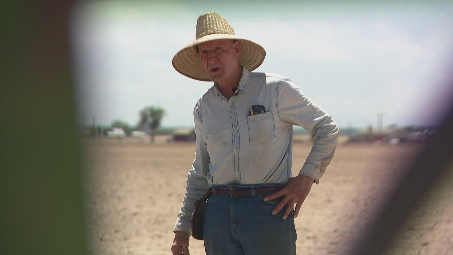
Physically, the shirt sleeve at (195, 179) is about 61 centimeters in length.
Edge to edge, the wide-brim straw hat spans 42 centimeters.
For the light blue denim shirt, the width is 50 centimeters.
